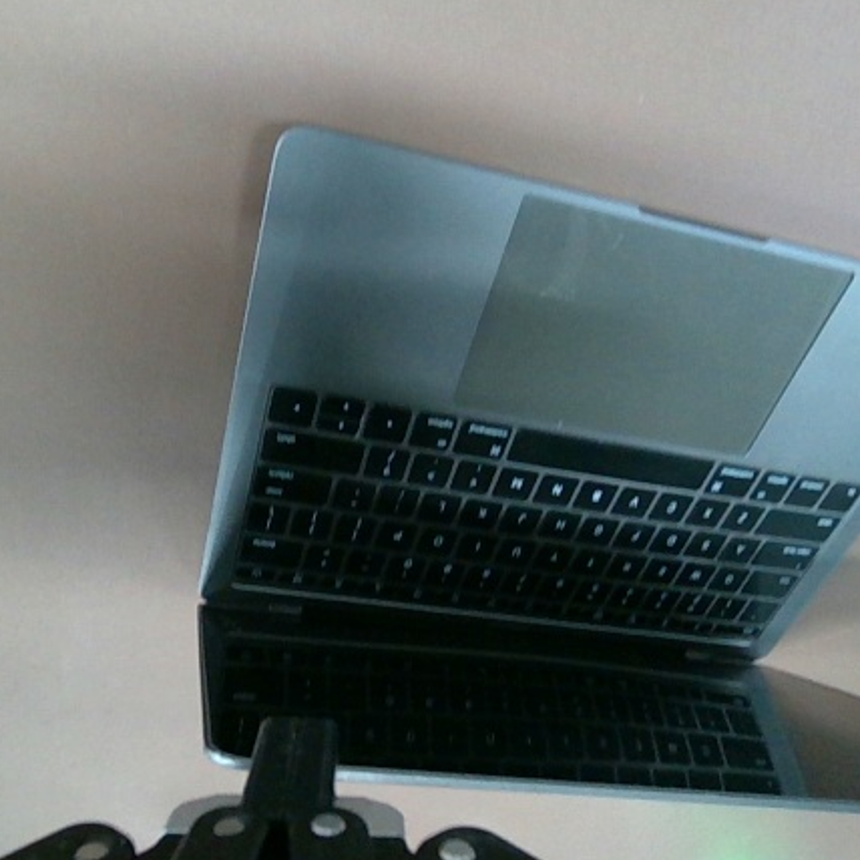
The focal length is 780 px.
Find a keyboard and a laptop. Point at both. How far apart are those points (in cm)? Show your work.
Keyboard: at (386, 503), depth ≈ 33.2 cm
Laptop: at (561, 443), depth ≈ 32.3 cm
Offset across the image ≈ 7.6 cm
Depth offset = 33.2 − 32.3 = 0.9 cm
Distance = √(offset across the image² + depth offset²) = √(7.6² + 0.9²) = 7.7 cm
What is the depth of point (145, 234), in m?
0.266
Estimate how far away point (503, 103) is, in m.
0.252
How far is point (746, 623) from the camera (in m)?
0.400
